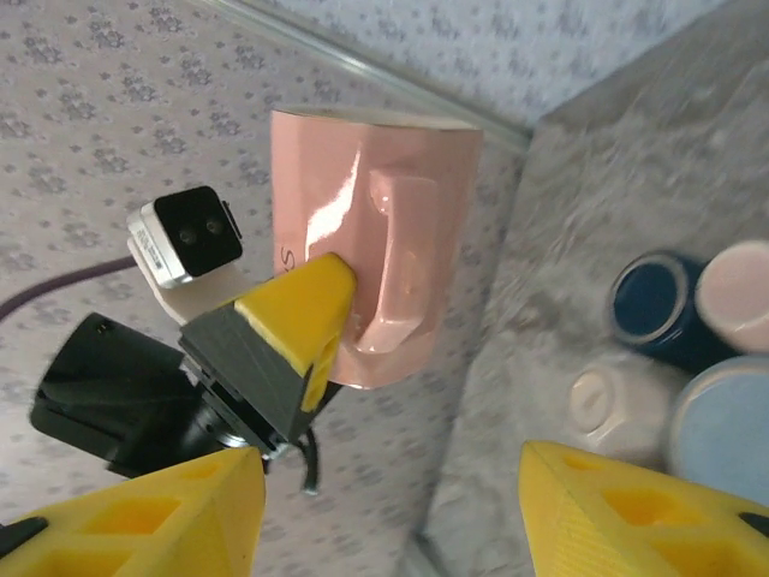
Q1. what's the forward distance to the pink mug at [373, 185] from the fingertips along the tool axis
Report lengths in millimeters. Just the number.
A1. 81

